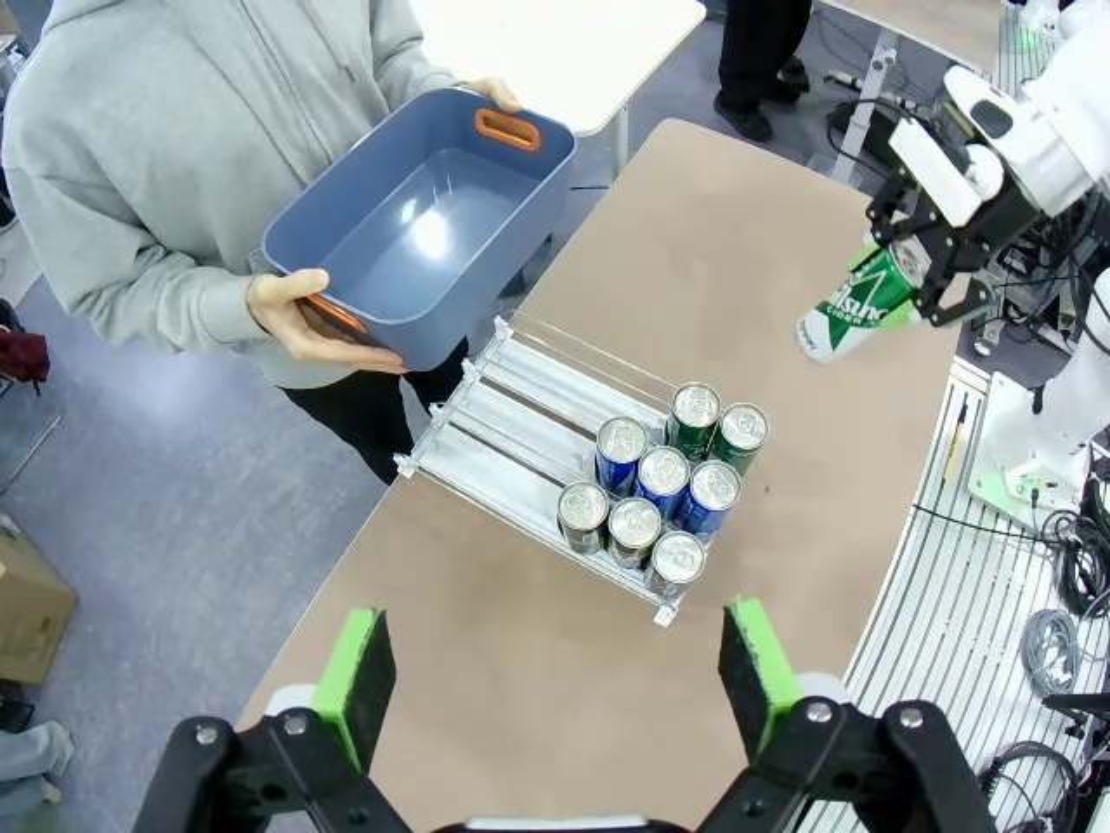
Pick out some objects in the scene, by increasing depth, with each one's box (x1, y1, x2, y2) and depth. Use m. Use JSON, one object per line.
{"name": "blue soda can", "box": [680, 460, 741, 543], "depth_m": 0.593}
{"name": "blue soda can", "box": [637, 446, 690, 521], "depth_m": 0.603}
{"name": "blue soda can", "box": [595, 418, 647, 498], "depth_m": 0.622}
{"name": "white can rack", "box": [397, 314, 682, 626], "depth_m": 0.784}

